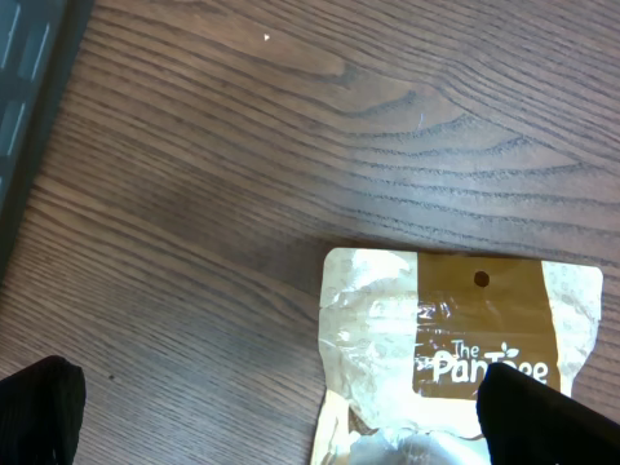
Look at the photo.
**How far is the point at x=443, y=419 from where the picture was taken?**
20.3 centimetres.

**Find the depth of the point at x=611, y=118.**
22.8 centimetres.

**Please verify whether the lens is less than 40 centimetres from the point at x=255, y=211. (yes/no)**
Yes.

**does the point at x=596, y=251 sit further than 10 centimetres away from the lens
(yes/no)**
Yes.

